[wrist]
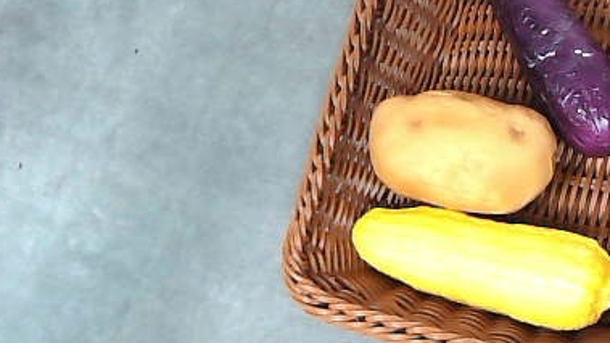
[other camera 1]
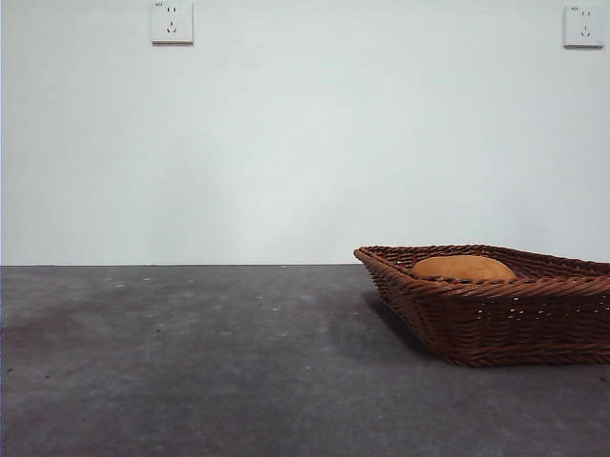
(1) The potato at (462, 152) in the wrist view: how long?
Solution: around 9.1 centimetres
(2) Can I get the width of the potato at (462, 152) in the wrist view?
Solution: around 5.5 centimetres
